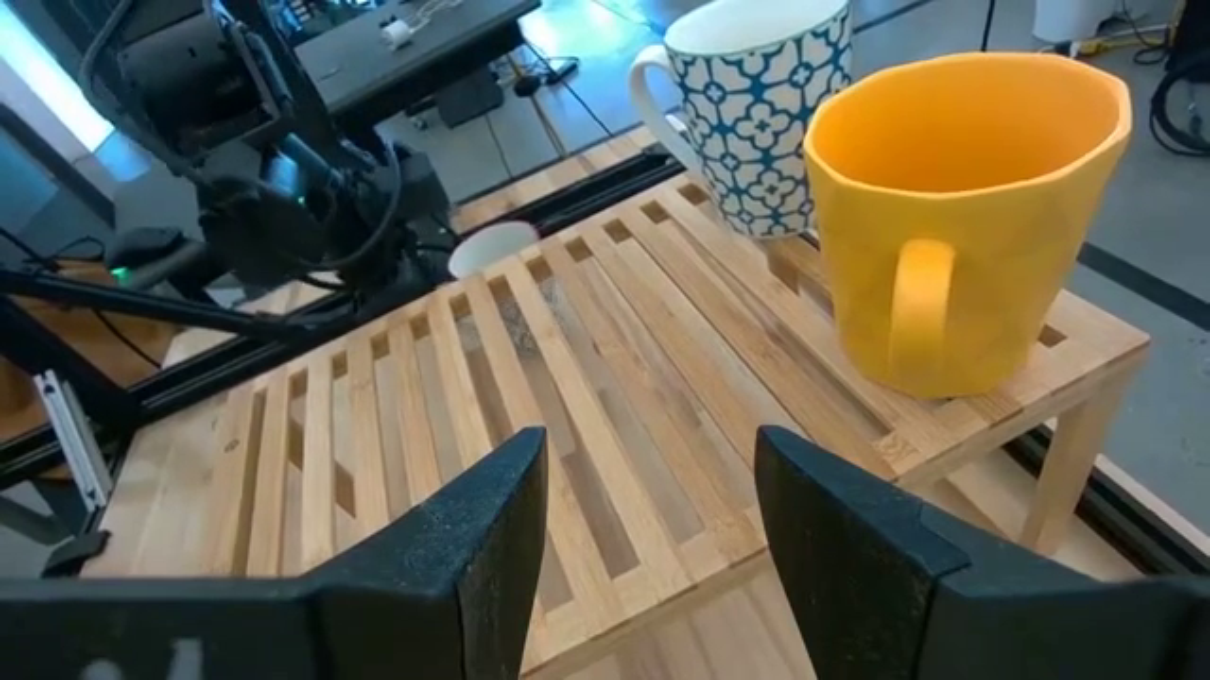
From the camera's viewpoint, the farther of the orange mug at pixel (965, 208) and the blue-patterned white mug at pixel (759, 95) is the blue-patterned white mug.
